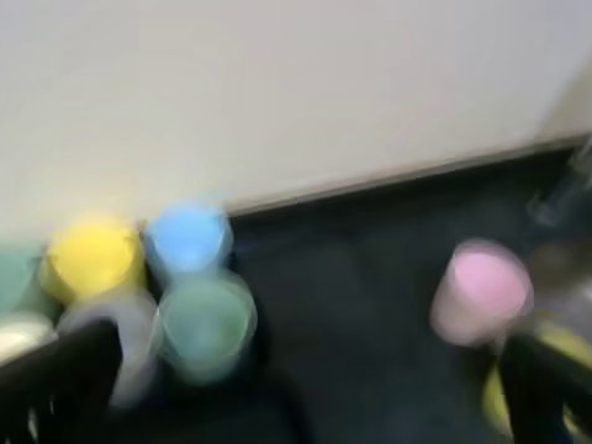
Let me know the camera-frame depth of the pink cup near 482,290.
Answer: 41 centimetres
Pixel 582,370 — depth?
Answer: 7 centimetres
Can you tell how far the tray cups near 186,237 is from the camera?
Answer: 38 centimetres
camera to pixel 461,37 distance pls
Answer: 42 centimetres
